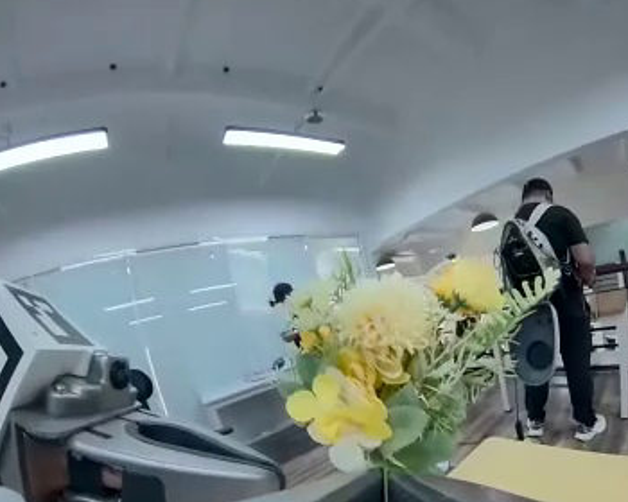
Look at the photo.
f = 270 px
Query: closest to cam between the surface at x=183, y=389 and the surface at x=221, y=269?
Result: the surface at x=183, y=389
Query: closest to cam between the surface at x=471, y=124 and the surface at x=359, y=140?
Result: the surface at x=471, y=124
Query: closest to cam between the surface at x=379, y=137 and the surface at x=185, y=280?
Result: the surface at x=185, y=280
Query: What's the distance to the surface at x=180, y=176 from the camera position? Round it.
Result: 377 cm
Query: How far would I have to move to get from the surface at x=359, y=140 to the surface at x=183, y=389 in a straight line? Round it.
Result: 416 cm
